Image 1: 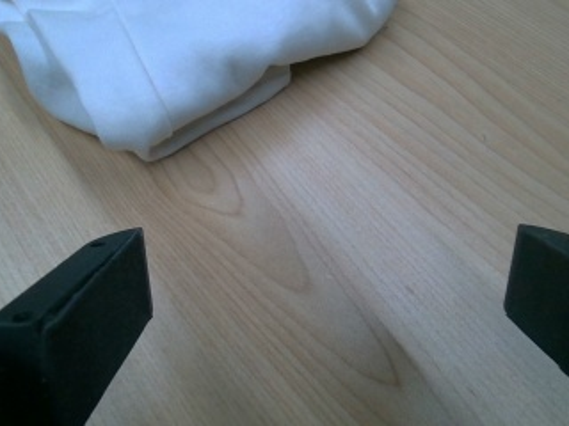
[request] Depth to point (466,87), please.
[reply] About 17.9 cm.
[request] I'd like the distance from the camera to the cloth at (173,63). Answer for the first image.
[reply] About 12.9 cm.
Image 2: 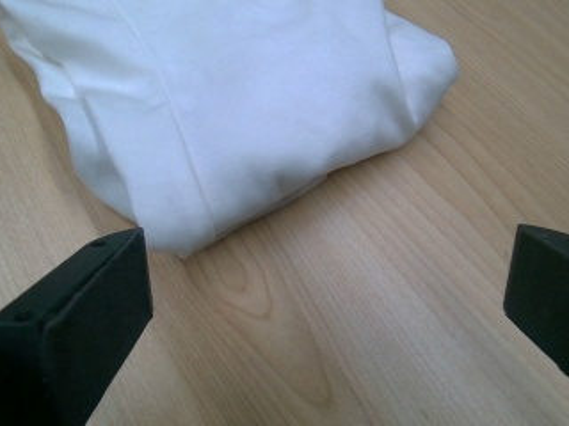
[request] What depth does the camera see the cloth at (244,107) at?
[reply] About 14.2 cm.
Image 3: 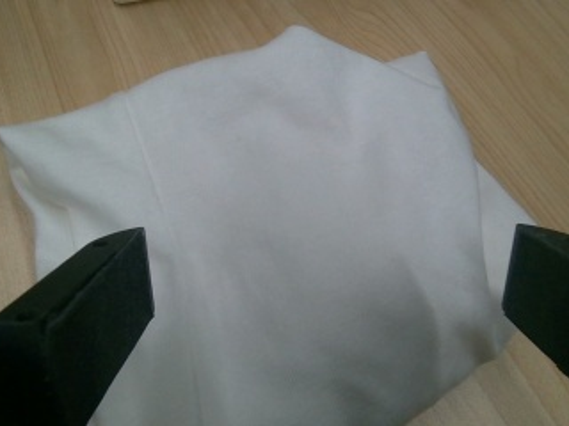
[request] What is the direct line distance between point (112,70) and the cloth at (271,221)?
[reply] About 11.8 cm.
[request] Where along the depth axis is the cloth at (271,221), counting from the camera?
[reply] About 12.2 cm.
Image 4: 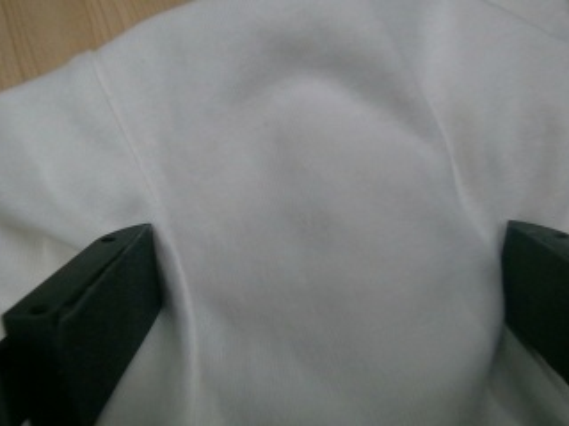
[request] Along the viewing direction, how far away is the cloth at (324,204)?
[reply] About 9.2 cm.
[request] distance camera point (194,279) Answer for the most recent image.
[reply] About 8.8 cm.
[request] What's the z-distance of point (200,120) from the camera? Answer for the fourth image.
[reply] About 10.0 cm.
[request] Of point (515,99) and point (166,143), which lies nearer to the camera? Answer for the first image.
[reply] Point (166,143).
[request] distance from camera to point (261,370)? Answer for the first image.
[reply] About 11.7 cm.
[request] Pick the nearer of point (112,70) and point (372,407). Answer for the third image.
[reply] Point (372,407).
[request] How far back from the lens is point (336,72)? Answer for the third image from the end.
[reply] About 14.9 cm.
